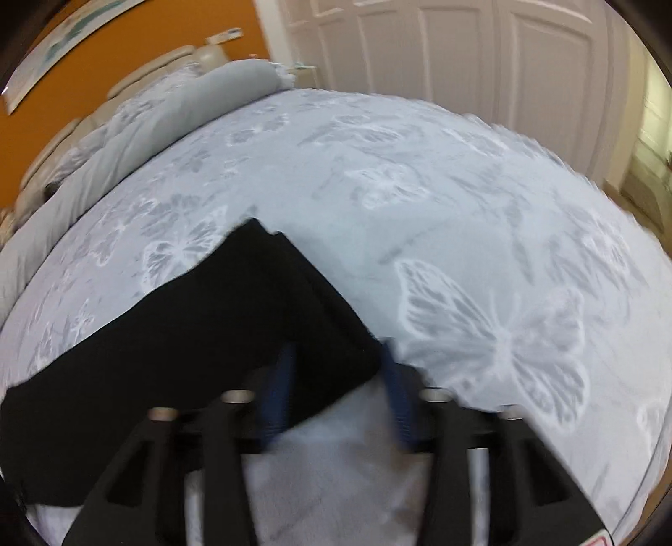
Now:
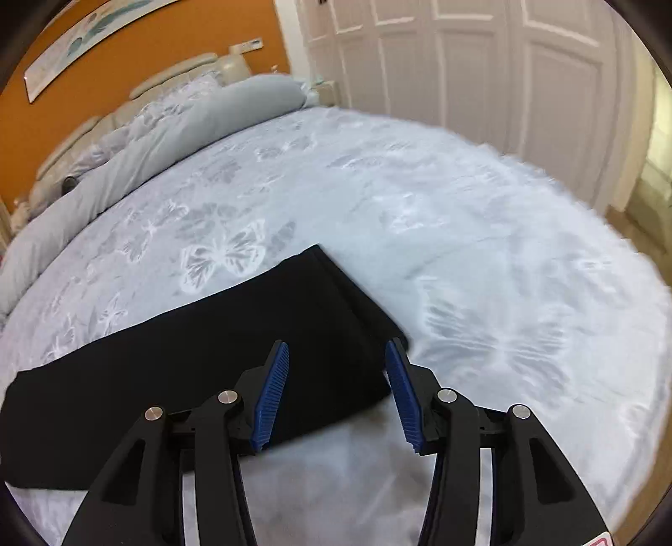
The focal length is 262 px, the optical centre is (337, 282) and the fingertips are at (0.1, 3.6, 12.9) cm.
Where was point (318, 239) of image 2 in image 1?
[282, 223]
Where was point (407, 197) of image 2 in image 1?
[384, 169]
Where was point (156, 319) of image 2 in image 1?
[116, 322]
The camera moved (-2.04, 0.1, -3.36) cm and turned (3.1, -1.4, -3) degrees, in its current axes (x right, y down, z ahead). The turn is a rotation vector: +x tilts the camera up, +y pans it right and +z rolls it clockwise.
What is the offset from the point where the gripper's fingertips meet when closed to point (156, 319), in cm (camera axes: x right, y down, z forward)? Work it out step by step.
In image 1: (116, 322)
Lens distortion: too large to triangulate
Depth by eye ~ 19.4 cm
Right of the camera ~ -16.5 cm
Down from the camera ~ 3.3 cm
From the fingertips = (right, down, depth) - fingertips = (-16.5, 3.3, 19.4) - (0.1, 3.6, 12.9) = (-16.6, -0.3, 6.5) cm
Is that point where the fingertips would close? no
